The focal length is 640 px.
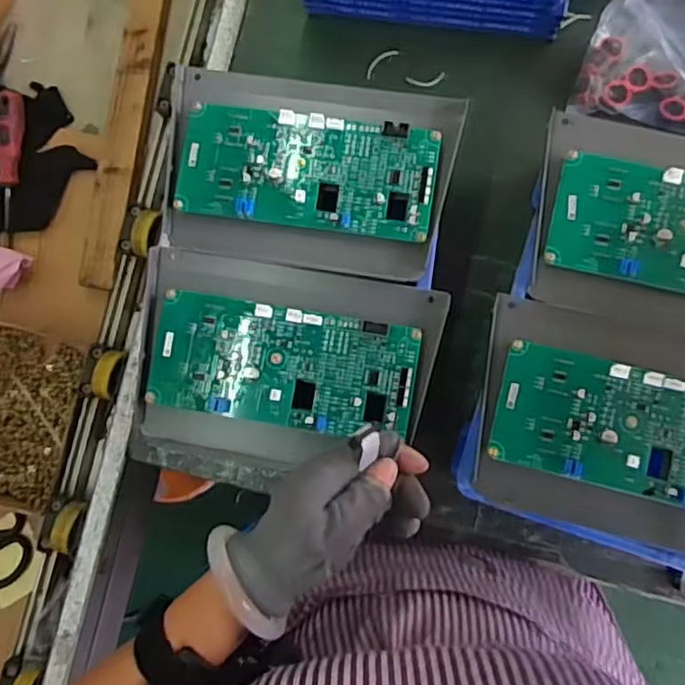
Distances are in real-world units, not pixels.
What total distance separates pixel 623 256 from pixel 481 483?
195 millimetres

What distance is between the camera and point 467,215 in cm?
57.5

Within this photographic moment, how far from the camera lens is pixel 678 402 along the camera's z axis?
45.3cm

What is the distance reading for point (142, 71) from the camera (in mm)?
669

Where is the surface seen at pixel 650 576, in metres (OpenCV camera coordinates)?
(0.260, 0.197, 0.545)

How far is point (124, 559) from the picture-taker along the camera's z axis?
65.3 centimetres

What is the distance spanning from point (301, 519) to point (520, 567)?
0.232 m

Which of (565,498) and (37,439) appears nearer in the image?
(565,498)

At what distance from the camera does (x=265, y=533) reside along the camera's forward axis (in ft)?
1.225

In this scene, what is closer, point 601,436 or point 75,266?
point 601,436

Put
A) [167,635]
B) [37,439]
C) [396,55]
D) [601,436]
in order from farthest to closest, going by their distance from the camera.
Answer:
[37,439]
[396,55]
[601,436]
[167,635]

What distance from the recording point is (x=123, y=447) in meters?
0.594

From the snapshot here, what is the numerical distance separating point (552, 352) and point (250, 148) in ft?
0.899

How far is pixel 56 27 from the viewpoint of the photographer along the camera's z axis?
721 mm

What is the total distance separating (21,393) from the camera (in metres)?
0.669

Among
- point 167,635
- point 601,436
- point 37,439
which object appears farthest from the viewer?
point 37,439

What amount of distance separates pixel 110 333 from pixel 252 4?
1.161 ft

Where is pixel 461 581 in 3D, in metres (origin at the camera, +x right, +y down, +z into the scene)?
(0.087, 0.173, 0.476)

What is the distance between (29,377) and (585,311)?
21.43 inches

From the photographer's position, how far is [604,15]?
0.555 metres

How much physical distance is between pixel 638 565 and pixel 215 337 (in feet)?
1.313

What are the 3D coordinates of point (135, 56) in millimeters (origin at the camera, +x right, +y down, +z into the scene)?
(-218, -303, 667)

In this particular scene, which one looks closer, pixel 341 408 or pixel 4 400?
pixel 341 408
